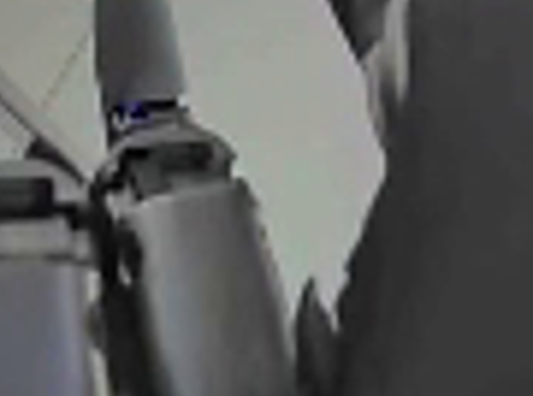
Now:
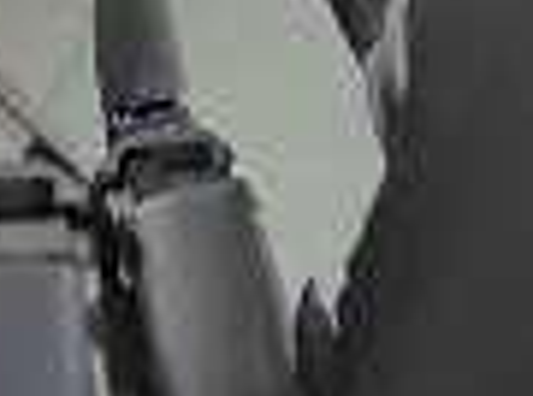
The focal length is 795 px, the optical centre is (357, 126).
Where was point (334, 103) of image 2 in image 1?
[334, 102]
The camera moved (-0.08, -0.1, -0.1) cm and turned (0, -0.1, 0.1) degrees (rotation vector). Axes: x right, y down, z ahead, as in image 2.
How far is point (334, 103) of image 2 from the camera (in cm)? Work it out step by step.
In image 1: (334, 102)
Lens distortion: small
Without the rotation = (334, 102) rotated by (0, 0.1, -0.1) degrees = (335, 102)
Shift in x = 335 - 334 = 1 px, too small to triangulate
Depth by eye ≈ 136.3 cm
